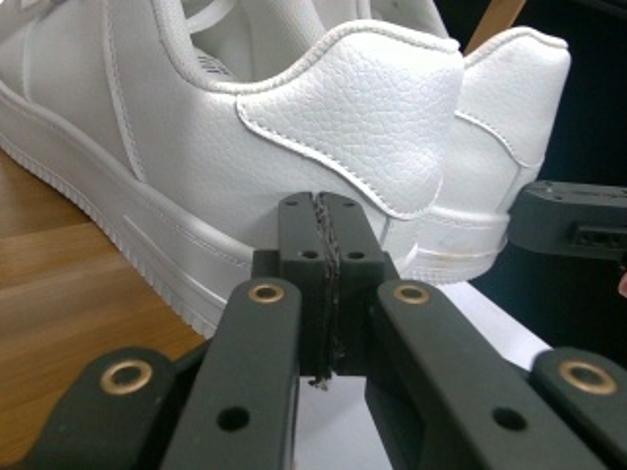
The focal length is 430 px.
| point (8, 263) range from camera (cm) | 14 |
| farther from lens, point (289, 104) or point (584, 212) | point (584, 212) |
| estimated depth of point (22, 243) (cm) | 15 |
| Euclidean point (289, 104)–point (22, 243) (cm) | 12 |
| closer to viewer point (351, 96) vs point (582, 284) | point (351, 96) |
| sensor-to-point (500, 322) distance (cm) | 53 |
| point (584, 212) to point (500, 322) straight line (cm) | 39 |
